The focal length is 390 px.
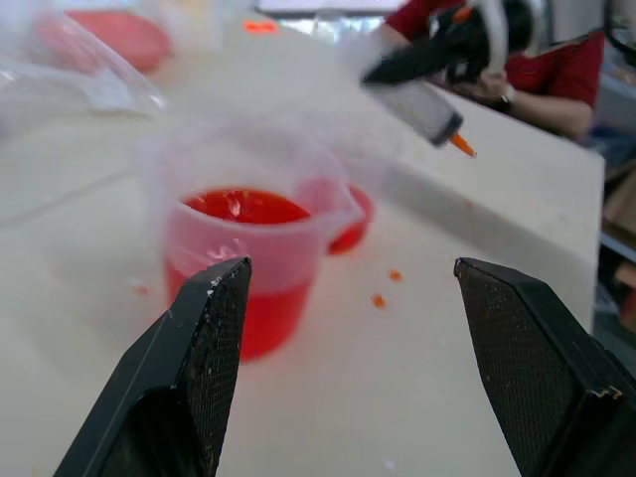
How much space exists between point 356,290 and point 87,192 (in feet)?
0.700

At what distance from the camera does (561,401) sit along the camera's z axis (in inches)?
2.40

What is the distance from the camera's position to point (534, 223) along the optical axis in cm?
40.6

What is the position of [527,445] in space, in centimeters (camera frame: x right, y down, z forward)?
(3.8, 3.7, 7.0)

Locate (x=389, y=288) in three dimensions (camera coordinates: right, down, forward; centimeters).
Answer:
(5.3, 3.6, 29.0)

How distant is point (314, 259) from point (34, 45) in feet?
1.219

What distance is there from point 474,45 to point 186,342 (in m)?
0.288

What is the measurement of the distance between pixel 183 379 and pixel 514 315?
0.060 m

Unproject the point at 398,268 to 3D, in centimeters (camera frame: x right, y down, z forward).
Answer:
(6.4, 2.3, 30.7)

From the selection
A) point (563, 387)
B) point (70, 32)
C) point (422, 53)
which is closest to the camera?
point (563, 387)

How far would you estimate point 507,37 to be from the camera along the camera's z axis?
10.56 inches

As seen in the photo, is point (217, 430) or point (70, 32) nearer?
point (217, 430)

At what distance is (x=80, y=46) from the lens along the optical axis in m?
0.369

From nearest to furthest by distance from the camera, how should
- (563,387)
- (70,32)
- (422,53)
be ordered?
1. (563,387)
2. (422,53)
3. (70,32)

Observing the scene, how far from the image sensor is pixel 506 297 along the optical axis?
78 millimetres

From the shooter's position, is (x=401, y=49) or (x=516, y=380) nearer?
(x=516, y=380)

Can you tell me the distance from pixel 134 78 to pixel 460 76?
294 mm

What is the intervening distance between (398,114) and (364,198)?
7.1 centimetres

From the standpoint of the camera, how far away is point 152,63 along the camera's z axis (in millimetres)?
456

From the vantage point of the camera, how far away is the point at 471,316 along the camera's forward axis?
3.72 inches

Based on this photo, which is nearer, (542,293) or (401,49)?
(542,293)

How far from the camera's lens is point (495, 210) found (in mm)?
406

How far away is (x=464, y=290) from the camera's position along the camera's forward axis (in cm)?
9.7
